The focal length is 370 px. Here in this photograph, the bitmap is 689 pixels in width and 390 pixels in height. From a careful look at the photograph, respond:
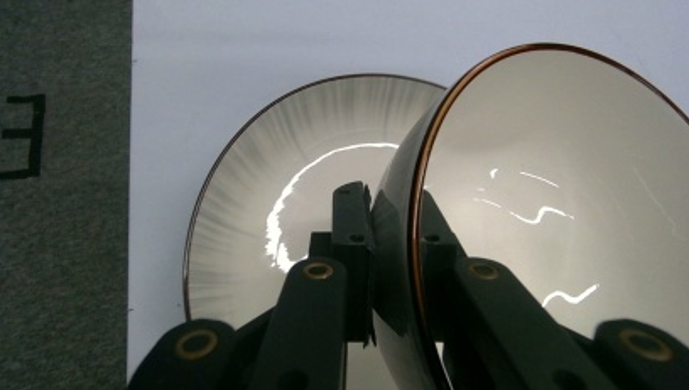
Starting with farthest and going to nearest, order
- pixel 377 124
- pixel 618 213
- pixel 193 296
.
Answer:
pixel 377 124
pixel 193 296
pixel 618 213

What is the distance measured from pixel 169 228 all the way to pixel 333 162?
0.267 feet

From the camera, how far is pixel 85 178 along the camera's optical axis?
2.573ft

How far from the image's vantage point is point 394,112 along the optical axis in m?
0.188

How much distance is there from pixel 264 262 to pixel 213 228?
2.7 centimetres

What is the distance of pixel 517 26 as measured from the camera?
266mm

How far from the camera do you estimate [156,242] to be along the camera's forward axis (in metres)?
0.158

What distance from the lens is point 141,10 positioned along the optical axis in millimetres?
195

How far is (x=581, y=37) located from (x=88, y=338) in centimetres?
88.1

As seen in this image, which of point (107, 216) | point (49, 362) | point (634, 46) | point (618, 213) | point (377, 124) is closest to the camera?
point (618, 213)

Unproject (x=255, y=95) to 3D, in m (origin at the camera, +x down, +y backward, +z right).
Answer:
(-0.053, -0.193, -0.047)

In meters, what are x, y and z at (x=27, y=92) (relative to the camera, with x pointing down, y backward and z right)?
(-0.236, -0.820, -0.726)

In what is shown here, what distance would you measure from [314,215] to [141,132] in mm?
92

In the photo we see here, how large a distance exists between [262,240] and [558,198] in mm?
115

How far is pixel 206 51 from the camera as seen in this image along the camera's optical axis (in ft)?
0.642

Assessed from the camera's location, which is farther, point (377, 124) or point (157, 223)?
point (377, 124)

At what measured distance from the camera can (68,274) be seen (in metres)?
0.718

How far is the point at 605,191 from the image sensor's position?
0.358 feet

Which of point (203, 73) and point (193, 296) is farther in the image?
point (203, 73)

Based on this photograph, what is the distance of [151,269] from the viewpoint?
0.503ft

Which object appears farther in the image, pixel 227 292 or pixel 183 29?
pixel 183 29

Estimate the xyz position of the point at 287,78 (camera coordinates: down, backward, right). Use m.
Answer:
(-0.065, -0.202, -0.031)
